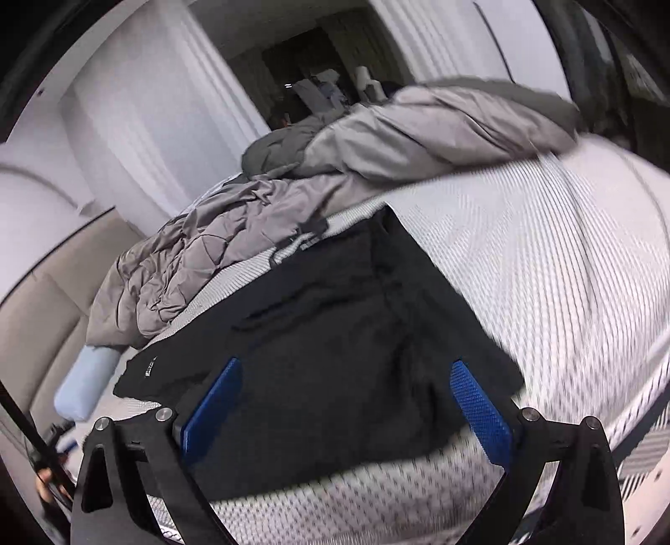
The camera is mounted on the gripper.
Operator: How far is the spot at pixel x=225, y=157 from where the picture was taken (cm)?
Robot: 149.2
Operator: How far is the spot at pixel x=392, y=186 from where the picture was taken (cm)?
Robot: 55.9
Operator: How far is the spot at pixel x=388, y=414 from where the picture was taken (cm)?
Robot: 17.3
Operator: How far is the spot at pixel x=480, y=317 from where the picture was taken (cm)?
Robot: 21.6
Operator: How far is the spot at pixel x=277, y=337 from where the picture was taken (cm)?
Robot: 31.3
